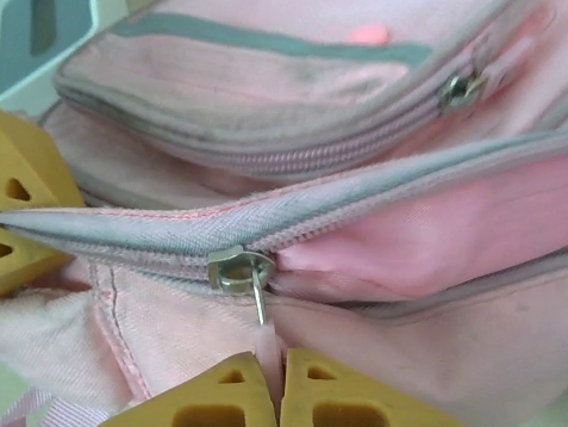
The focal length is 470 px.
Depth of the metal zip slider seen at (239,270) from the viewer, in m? approx. 0.087m
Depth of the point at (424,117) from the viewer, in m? approx. 0.120m
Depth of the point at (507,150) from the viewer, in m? approx. 0.087m
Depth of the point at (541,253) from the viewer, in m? approx. 0.102m
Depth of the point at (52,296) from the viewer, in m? approx. 0.116m
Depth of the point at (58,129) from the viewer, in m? approx. 0.206m
